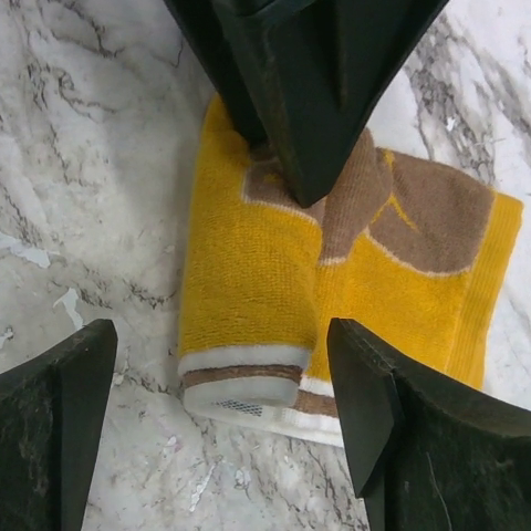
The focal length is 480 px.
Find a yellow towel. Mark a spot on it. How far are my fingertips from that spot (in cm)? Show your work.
Where the fingertips would meet: at (222, 328), depth ≈ 14.9 cm
Yellow towel: at (386, 257), depth ≈ 22.1 cm
Forward = object depth − fingertip depth = 22.1 − 14.9 = 7.2 cm
Right of the fingertips ≈ 7.2 cm
Down from the fingertips ≈ -2.4 cm
Distance = √(forward² + right² + down²) = √(7.2² + 7.2² + (-2.4)²) = 10.5 cm
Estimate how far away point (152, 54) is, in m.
0.201
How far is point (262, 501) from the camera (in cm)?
20.1
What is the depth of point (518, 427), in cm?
6.5
